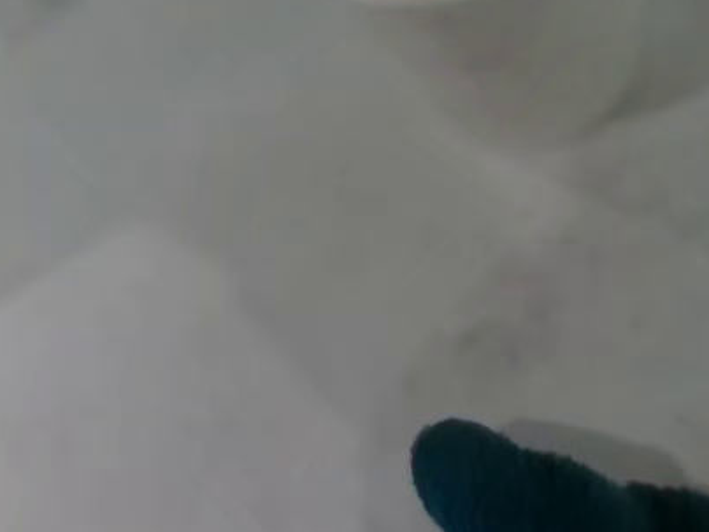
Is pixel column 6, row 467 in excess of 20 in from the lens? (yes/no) No.
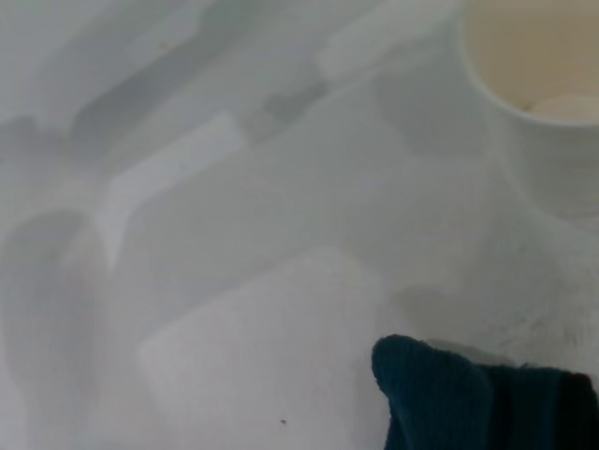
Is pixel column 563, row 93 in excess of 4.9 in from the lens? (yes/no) Yes.
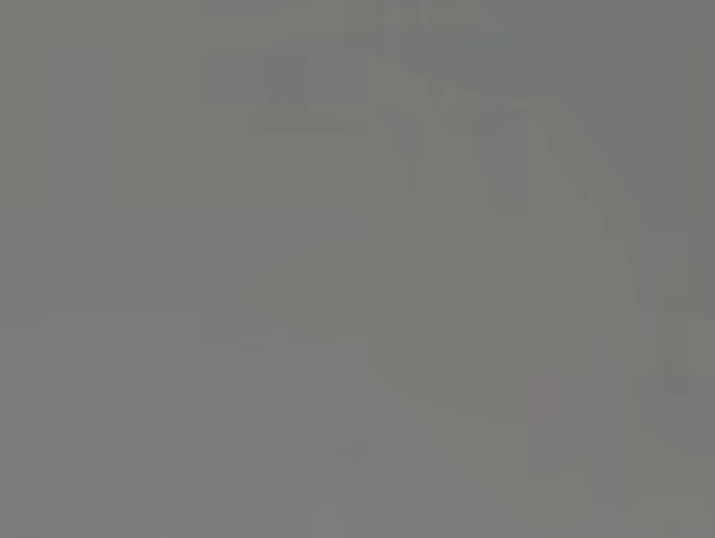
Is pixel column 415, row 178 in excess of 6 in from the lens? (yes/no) Yes.
